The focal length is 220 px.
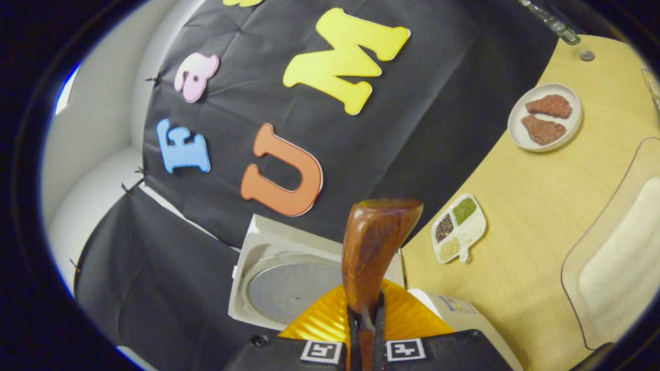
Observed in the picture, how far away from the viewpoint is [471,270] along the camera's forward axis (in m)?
0.34

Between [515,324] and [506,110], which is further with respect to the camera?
[506,110]

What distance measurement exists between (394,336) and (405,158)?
1.914ft

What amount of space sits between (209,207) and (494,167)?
101.2cm

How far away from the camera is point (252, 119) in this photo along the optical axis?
0.67 m

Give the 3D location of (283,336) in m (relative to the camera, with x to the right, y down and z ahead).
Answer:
(-0.022, 0.067, 0.065)

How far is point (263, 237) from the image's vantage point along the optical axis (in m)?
0.20

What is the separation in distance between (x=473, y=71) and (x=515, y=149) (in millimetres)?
287

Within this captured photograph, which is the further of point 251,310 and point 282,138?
point 282,138

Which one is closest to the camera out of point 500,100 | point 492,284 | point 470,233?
point 492,284

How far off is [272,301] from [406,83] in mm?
633

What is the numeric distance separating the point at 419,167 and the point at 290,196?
1.415 ft

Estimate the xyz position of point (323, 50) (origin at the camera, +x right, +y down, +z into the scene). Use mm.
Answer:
(-38, -459, 535)

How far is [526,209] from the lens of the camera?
0.28 metres

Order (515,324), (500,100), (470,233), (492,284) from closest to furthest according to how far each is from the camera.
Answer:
(515,324)
(492,284)
(470,233)
(500,100)

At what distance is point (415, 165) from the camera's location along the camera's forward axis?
59.6cm

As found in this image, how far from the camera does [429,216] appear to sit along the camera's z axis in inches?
25.34

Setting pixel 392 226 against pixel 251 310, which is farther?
pixel 251 310

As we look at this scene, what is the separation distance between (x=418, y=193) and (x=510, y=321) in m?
0.49

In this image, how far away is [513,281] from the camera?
22.4 cm

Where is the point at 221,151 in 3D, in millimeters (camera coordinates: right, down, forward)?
(-405, -145, 724)

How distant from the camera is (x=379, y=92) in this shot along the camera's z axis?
21.62 inches

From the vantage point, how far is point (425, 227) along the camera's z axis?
624 mm
